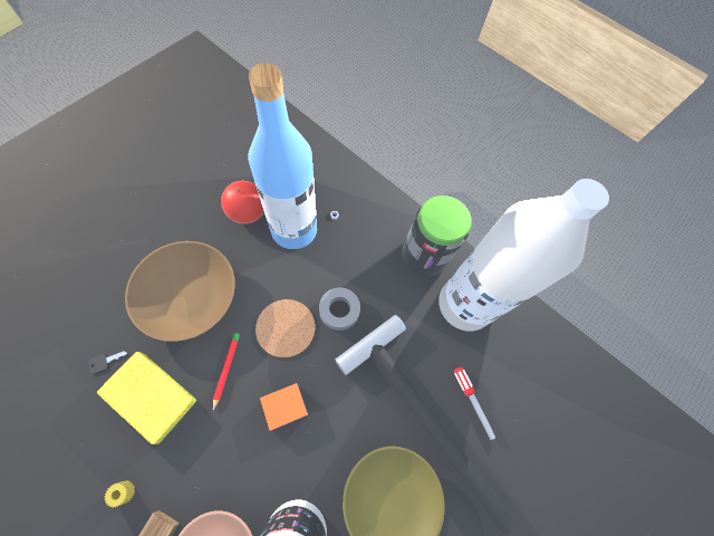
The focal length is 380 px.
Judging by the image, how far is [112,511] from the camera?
1.540 ft

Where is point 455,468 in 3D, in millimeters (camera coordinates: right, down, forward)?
(128, 259, 494)

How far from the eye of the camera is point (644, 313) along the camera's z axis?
129.5 centimetres

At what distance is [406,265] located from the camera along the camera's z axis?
1.998 feet

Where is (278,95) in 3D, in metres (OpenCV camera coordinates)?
(-0.075, -0.164, 0.362)

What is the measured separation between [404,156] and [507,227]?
116.7 centimetres

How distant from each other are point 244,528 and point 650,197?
5.697 feet

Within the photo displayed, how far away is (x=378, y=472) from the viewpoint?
0.500 meters

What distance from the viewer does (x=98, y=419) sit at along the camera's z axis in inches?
19.95

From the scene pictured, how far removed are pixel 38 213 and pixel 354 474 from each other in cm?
62.8

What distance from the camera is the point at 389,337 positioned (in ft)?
1.805

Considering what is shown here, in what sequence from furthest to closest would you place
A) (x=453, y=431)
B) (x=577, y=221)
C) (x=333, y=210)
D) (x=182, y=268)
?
(x=333, y=210) > (x=182, y=268) > (x=453, y=431) > (x=577, y=221)

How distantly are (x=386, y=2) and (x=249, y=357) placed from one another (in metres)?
1.896

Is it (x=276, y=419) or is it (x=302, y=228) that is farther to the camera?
(x=302, y=228)

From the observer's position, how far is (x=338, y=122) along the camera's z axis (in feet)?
4.988

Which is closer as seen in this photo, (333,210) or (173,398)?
(173,398)

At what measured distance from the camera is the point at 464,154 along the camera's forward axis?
150.0cm
